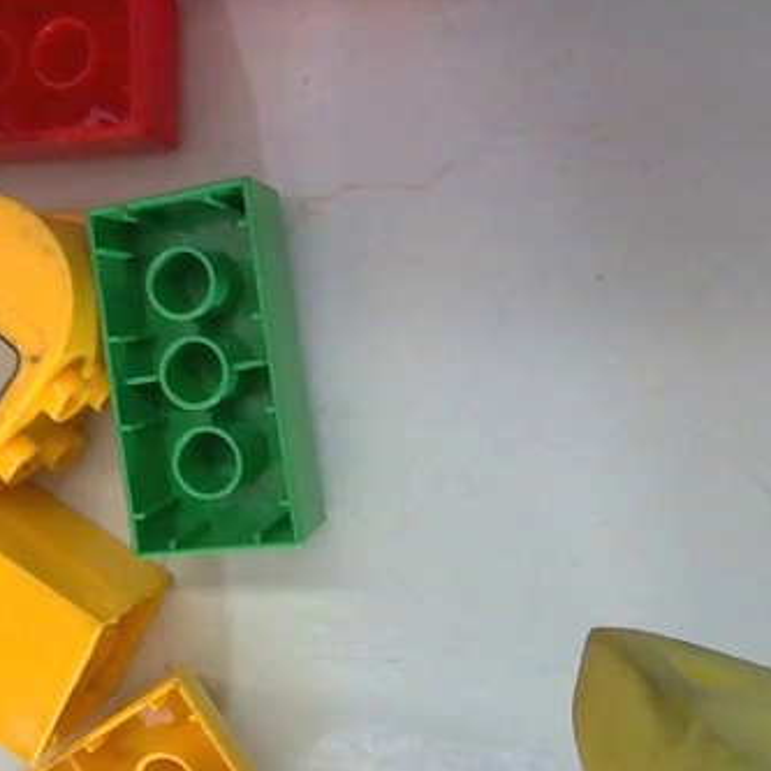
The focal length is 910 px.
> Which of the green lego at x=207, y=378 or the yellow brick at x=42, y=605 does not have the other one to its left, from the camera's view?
the yellow brick
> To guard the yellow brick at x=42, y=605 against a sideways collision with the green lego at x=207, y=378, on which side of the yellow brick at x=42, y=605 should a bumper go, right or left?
right
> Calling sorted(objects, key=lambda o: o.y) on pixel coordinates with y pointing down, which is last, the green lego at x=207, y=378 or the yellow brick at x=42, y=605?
the yellow brick
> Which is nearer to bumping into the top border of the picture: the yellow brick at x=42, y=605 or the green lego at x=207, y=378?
the green lego
